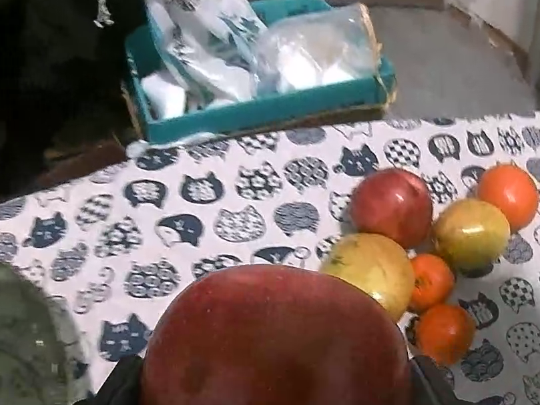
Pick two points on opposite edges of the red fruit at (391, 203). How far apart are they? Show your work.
Actual span ≈ 6.5 cm
Edge pixels: (354, 190), (431, 219)
Span in pixels = sqrt((431 - 354)^2 + (219 - 190)^2) = 82 px
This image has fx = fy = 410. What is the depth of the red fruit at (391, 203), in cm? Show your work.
Distance from the camera = focal length * actual span / span in pixels = 410 * 6.5 / 82 = 32.5 cm
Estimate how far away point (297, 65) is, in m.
0.52
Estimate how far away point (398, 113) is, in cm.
106.2
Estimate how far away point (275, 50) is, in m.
0.51
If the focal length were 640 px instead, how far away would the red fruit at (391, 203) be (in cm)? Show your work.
Distance from the camera = focal length * actual span / span in pixels = 640 * 6.5 / 82 = 50.7 cm
